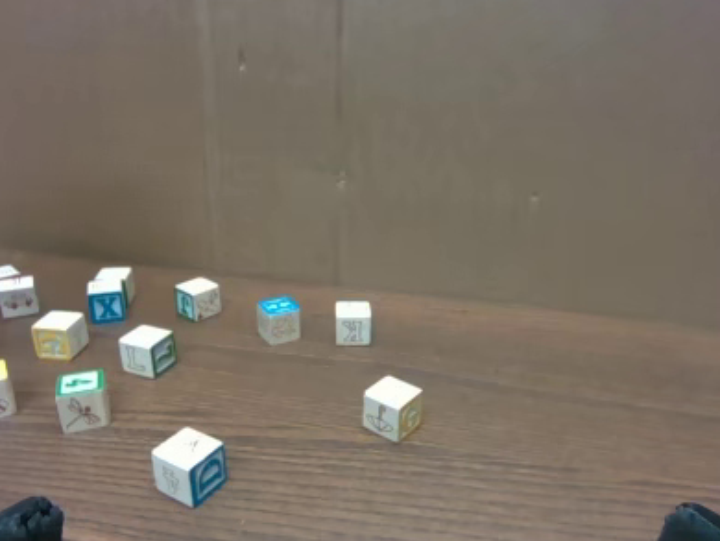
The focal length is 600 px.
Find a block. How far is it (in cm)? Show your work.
Position in the image: (189, 462)
Edge pixels: (155, 446), (221, 483)
Apparent size = √((221 − 155)² + (483 − 446)²) = 76 px
Physical size ≈ 4.4 cm
Depth = focal length × physical size / apparent size = 600 × 4.4 / 76 = 34.7 cm
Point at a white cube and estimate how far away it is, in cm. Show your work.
Position in the image: (390, 397)
Edge pixels: (393, 377), (393, 440)
Apparent size = 440 − 377 = 63 px
Physical size ≈ 4.3 cm
Depth = focal length × physical size / apparent size = 600 × 4.3 / 63 = 41.0 cm
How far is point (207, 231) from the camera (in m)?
0.667
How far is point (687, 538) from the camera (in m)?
0.087
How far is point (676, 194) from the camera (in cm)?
55.1
